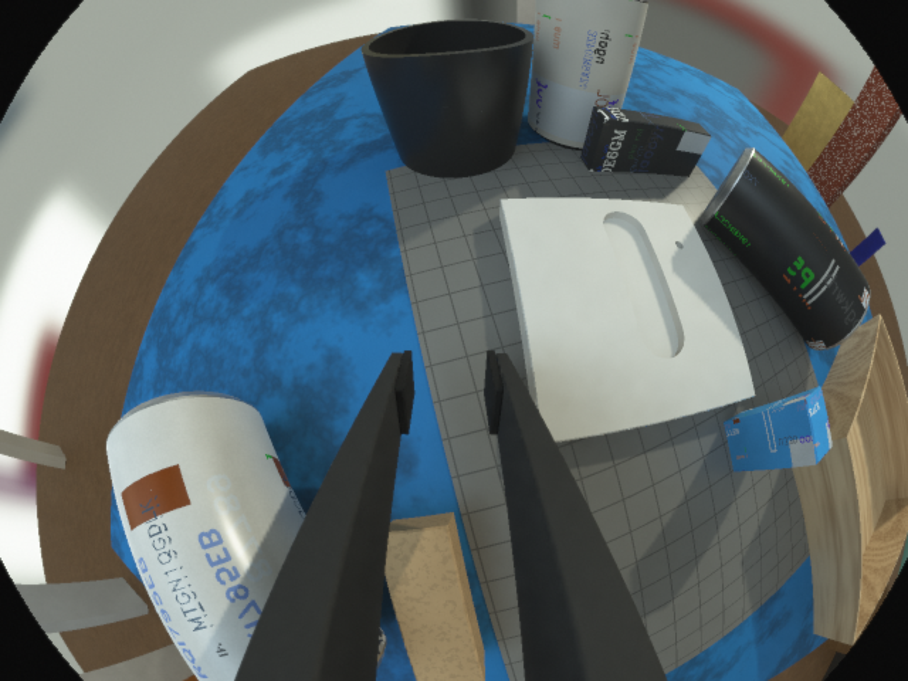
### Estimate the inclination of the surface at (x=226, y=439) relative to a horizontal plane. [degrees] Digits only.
70

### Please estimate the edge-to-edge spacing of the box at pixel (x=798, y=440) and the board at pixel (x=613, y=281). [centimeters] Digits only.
0.6

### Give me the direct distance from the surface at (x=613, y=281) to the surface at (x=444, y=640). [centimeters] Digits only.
15.9

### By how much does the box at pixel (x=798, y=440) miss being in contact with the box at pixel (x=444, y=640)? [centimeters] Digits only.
13.5

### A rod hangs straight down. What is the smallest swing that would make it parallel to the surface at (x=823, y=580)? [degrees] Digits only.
0

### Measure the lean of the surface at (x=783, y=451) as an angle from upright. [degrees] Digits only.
0

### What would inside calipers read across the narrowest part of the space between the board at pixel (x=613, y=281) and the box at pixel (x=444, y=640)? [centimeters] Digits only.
4.2

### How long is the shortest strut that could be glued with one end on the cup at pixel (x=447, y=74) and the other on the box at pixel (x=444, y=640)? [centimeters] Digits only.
17.5

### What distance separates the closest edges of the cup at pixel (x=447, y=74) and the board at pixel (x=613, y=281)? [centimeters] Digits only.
3.6

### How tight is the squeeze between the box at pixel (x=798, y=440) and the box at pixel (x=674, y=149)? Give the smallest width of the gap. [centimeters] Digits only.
16.6

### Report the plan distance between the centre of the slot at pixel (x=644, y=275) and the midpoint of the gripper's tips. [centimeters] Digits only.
10.3

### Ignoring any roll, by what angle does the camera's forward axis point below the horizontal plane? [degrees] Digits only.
69

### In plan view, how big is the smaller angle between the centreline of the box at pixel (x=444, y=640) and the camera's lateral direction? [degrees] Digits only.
79

